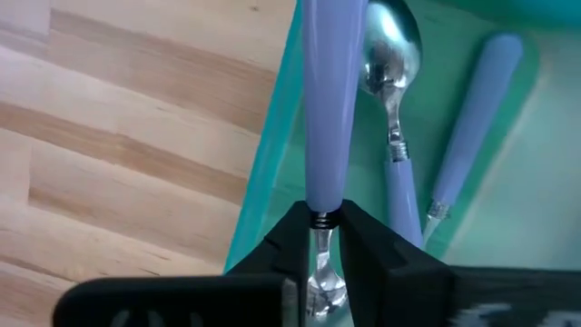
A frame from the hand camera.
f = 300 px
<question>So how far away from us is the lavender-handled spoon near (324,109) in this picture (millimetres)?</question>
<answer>93 mm</answer>
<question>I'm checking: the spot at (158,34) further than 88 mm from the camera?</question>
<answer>yes</answer>
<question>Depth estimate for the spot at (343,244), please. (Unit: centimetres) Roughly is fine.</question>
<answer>9 cm</answer>
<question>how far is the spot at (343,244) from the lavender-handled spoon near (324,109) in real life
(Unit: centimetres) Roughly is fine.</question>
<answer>4 cm</answer>
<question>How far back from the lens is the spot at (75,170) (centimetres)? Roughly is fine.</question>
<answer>17 cm</answer>
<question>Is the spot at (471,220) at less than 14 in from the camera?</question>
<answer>yes</answer>
